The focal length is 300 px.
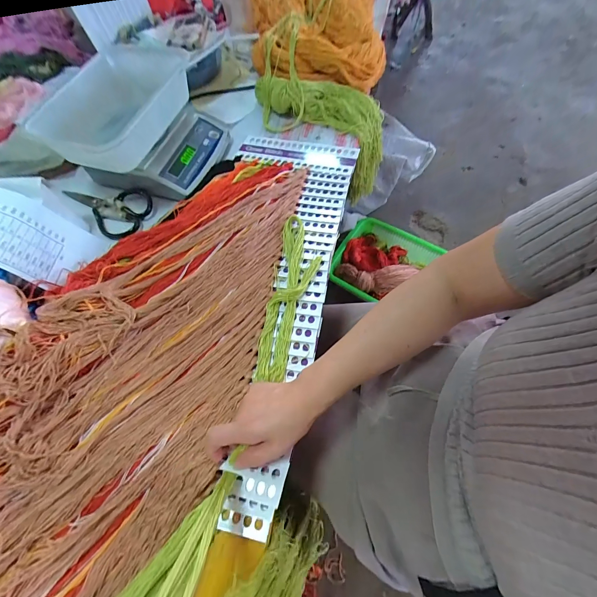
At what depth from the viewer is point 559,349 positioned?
0.214 metres

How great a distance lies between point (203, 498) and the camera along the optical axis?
1.140 ft

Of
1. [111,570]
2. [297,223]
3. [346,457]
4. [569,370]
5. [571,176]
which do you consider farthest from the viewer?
[571,176]

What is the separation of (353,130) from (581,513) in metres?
0.637

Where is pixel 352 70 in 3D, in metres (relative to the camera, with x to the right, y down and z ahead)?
(0.111, -0.472, 0.634)

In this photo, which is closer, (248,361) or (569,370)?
(569,370)

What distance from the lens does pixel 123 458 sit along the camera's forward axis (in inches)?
13.99

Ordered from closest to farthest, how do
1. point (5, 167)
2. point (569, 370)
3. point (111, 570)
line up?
point (569, 370)
point (111, 570)
point (5, 167)

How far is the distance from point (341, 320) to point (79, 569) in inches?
18.41

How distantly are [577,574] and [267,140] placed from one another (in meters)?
0.708

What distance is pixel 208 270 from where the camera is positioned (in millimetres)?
462

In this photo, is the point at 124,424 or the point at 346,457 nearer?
the point at 124,424

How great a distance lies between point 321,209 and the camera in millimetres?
534

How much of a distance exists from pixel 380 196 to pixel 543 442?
109.1cm

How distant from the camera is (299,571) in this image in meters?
0.373

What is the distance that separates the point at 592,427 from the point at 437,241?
3.914ft

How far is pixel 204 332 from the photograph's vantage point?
1.406ft

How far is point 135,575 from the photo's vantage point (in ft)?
1.064

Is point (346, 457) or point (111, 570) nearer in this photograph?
point (111, 570)

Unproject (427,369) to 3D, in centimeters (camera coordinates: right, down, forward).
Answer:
(17.3, 9.6, 40.8)

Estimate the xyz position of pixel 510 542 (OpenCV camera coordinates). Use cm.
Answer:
(14.9, 17.1, 21.2)

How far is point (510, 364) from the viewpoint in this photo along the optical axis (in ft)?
0.812

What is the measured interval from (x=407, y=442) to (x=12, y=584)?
1.446 feet
